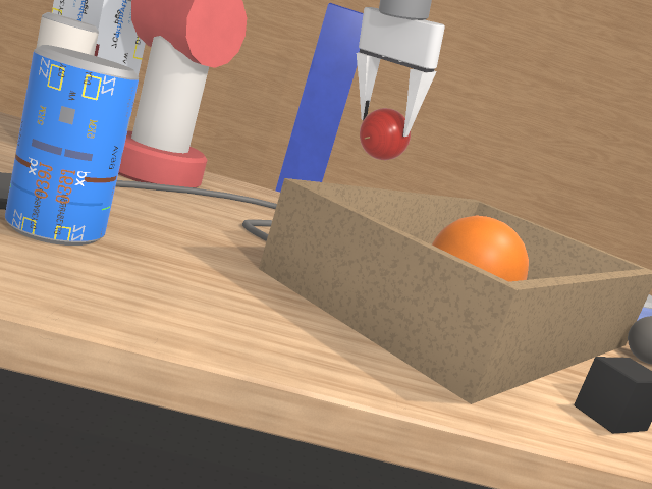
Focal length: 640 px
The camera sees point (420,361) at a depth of forty-one centimetres.
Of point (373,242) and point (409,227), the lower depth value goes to point (373,242).
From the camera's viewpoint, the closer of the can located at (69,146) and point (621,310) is the can located at (69,146).
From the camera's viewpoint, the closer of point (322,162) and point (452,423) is point (452,423).
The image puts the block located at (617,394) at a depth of forty centimetres.
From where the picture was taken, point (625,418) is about forty centimetres away.
